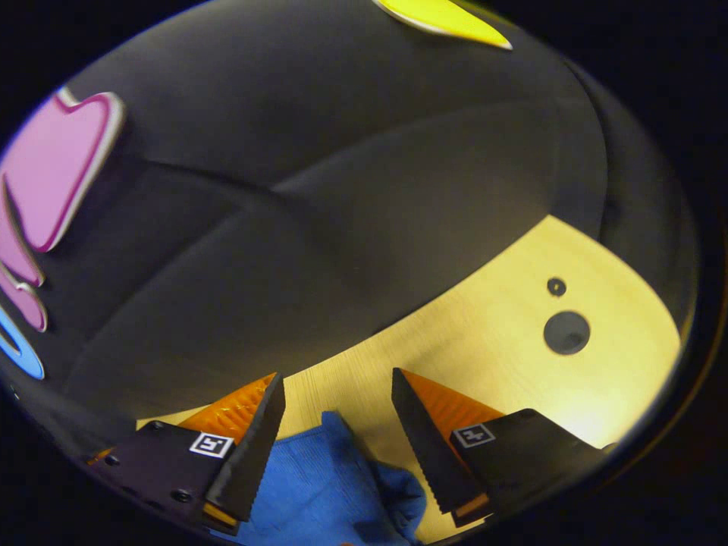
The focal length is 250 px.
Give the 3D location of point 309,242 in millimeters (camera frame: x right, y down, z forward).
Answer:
(-39, -25, 172)

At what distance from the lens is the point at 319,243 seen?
0.576 feet

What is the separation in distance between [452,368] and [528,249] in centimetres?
19.7

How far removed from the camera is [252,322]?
0.20 meters

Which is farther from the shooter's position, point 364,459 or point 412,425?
point 364,459

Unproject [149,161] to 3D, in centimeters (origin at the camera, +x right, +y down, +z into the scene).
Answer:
(-12.3, -7.9, 8.6)

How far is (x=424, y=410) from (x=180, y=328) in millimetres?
221

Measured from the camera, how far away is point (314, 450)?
19.3cm

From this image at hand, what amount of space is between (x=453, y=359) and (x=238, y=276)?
0.22 metres

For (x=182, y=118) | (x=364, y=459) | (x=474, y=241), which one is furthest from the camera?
(x=474, y=241)

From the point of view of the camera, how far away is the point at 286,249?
16.9 cm

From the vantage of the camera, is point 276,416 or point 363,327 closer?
point 276,416

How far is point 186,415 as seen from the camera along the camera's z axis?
296 millimetres

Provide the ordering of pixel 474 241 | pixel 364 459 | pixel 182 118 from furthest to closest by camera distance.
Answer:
1. pixel 474 241
2. pixel 364 459
3. pixel 182 118

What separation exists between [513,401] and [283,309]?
23.6 cm

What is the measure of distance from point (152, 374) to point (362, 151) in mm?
379

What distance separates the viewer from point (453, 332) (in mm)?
245

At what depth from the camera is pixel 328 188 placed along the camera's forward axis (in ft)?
0.49

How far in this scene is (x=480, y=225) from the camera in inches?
8.93

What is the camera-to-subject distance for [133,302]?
139 millimetres

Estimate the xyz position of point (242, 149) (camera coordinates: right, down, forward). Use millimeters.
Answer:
(-67, -83, 111)

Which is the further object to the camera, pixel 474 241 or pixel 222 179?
pixel 474 241

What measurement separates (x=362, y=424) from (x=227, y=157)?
28.5 cm
